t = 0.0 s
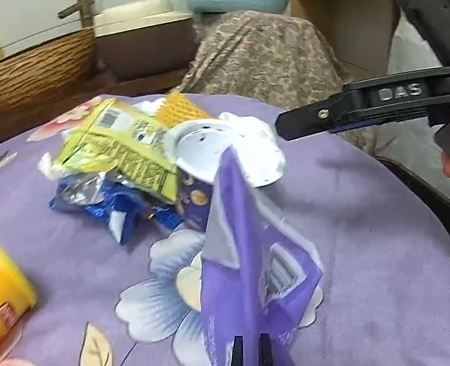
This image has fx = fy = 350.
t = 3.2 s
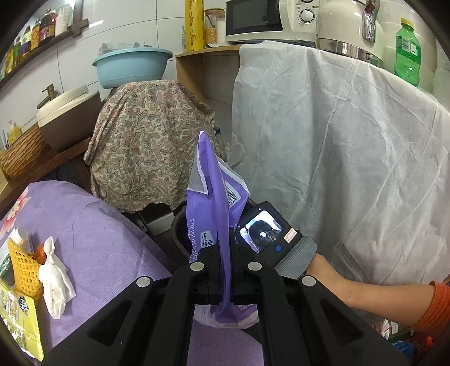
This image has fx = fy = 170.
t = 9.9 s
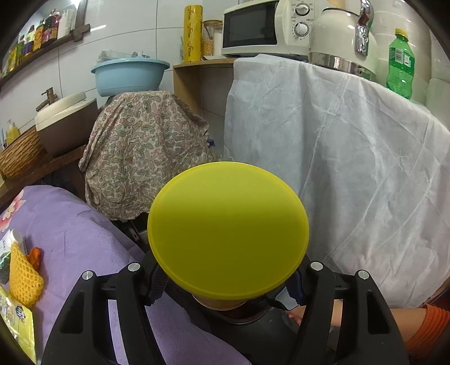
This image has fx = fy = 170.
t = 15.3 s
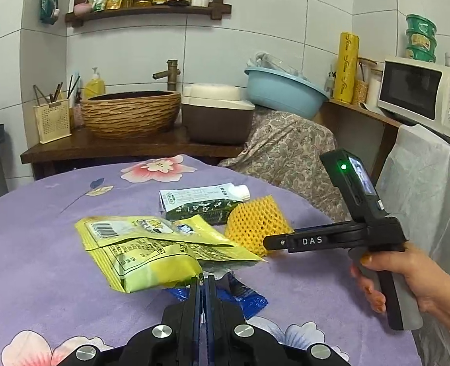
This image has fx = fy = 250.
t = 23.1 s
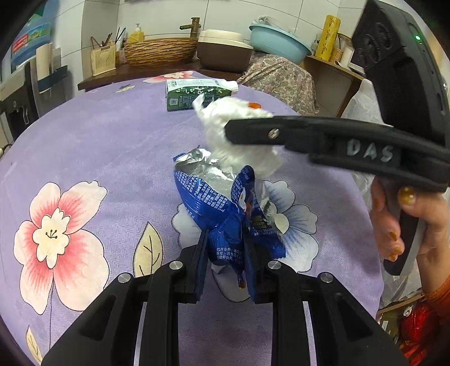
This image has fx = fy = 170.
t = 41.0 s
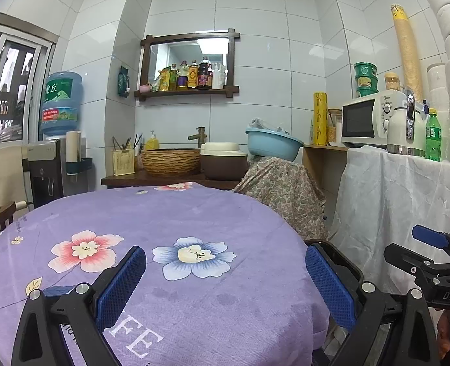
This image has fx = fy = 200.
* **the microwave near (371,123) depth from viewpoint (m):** 0.70
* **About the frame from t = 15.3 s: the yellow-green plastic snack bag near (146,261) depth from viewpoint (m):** 0.12
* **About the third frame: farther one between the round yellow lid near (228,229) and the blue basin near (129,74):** blue basin
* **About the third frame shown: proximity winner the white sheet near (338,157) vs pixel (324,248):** white sheet near (338,157)
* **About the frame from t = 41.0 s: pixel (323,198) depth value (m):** 1.11
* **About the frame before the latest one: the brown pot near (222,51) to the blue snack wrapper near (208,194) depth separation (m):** 0.40
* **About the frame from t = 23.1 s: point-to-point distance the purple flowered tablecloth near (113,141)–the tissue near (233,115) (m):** 0.18
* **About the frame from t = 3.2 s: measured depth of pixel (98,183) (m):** 0.54
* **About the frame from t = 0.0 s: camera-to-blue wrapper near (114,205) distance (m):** 0.25
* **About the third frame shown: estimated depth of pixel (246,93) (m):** 0.41
